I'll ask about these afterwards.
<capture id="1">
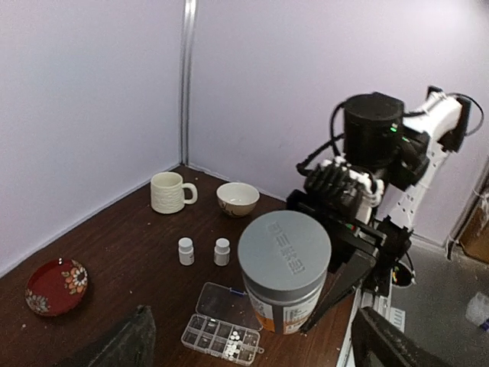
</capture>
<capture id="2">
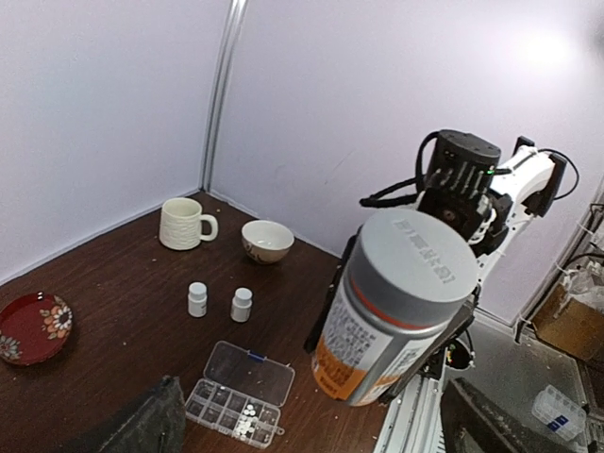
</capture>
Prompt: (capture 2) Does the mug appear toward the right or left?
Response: left

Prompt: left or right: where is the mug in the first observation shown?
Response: left

